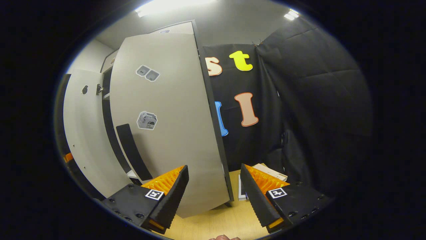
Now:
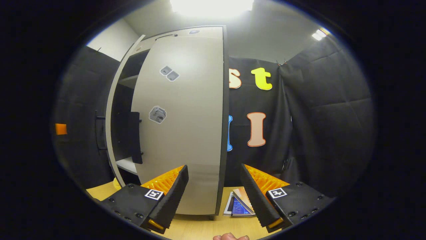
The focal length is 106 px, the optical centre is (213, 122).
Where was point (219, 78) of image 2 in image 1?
[198, 72]
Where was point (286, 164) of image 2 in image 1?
[284, 138]
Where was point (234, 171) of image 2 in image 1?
[236, 153]
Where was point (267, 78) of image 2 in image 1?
[246, 59]
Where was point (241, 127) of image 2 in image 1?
[231, 109]
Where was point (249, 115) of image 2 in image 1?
[236, 97]
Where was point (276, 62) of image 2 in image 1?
[252, 43]
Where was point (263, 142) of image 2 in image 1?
[256, 120]
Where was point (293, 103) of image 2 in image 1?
[276, 79]
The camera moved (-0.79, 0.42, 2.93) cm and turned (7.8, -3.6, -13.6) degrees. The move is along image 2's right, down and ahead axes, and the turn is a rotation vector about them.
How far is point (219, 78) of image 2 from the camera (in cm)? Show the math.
In image 1: (198, 72)
Lens distortion: too large to triangulate
Depth ≈ 24.7 cm
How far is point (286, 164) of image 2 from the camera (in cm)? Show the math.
In image 1: (284, 138)
Lens distortion: too large to triangulate
Depth ≈ 71.7 cm
